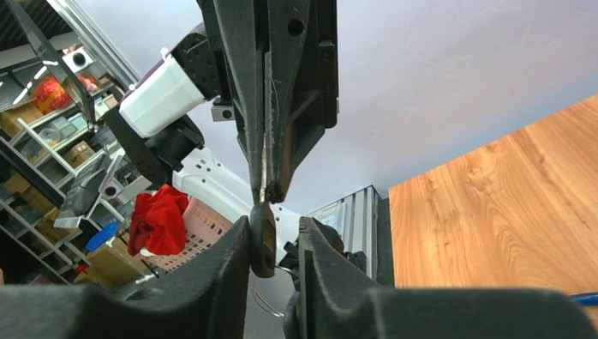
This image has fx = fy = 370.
Q: How far off is the spot at pixel (310,87) from the spot at pixel (575,281) (millimetres)? Spell it out.
A: three hundred eighty-seven millimetres
Q: I need to know which of the spot at pixel (570,189) and the spot at pixel (39,164) is farther from the camera.
A: the spot at pixel (39,164)
Q: 900 millimetres: is the spot at pixel (575,281) farther than that from the camera?
A: no
Q: Could you check if the spot at pixel (310,87) is closer to the camera than 300 millimetres?
A: yes
Q: Is the spot at pixel (246,206) nearer to the camera than the spot at pixel (63,167), or the other way round?
A: the spot at pixel (246,206)
Q: Find the distance between the spot at pixel (8,174) and the camera. Report lengths in millimetres. Spell it out.
A: four thousand eighty-seven millimetres
Q: Now find how far the spot at pixel (39,164) is from the spot at pixel (570,189). Report lengths in millimetres. Spell it out.
A: four thousand seven hundred twenty-three millimetres
